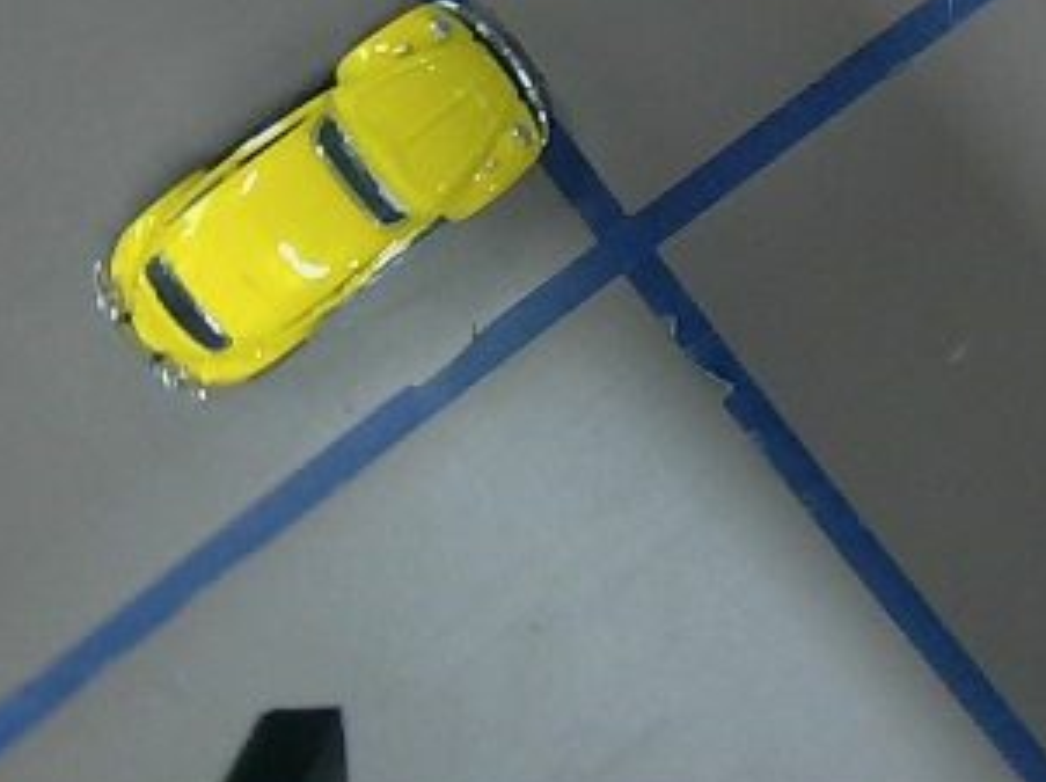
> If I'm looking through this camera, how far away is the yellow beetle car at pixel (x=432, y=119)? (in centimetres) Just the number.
34.9
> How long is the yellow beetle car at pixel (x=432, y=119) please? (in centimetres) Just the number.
10.6
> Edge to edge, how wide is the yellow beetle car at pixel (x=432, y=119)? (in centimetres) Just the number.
4.0
